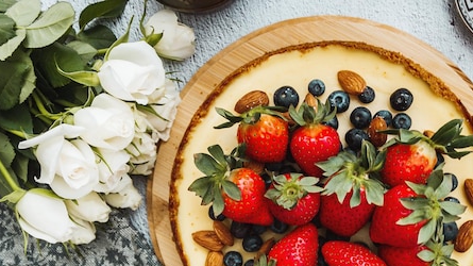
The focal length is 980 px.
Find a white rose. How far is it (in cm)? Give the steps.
Location: (65, 162)
Opposite edges: (44, 133), (87, 193)
Size in the image = √((87 − 44)² + (193 − 133)²) = 74 px
True size ≈ 5.0 cm
Distance from the camera = focal length × true size / size in the image = 980 × 5.0 / 74 = 66.2 cm
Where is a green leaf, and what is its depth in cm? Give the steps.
Location: (11, 79)
Opposite edges: (2, 109), (19, 52)
Size in the image = √((19 − 2)² + (109 − 52)²) = 59 px
True size ≈ 4.0 cm
Distance from the camera = focal length × true size / size in the image = 980 × 4.0 / 59 = 66.4 cm
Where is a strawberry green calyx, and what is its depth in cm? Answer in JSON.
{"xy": [439, 138], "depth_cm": 70.5}
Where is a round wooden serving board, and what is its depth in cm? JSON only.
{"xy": [384, 42], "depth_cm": 78.1}
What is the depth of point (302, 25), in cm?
78.1
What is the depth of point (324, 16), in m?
0.783
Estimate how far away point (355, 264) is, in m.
0.714
